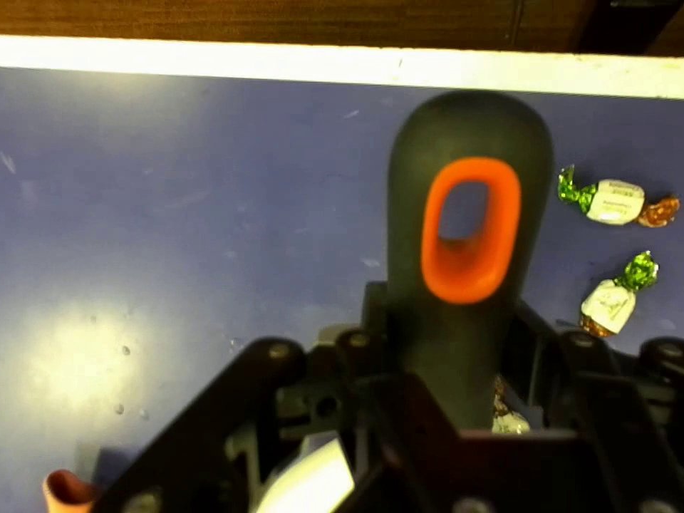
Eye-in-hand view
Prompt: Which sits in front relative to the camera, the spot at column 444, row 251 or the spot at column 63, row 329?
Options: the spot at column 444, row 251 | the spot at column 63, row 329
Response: the spot at column 444, row 251

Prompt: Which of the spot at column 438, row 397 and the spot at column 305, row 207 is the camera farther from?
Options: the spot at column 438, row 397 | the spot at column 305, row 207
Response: the spot at column 305, row 207

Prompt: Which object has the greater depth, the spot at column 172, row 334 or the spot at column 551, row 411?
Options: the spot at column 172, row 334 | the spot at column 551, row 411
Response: the spot at column 172, row 334

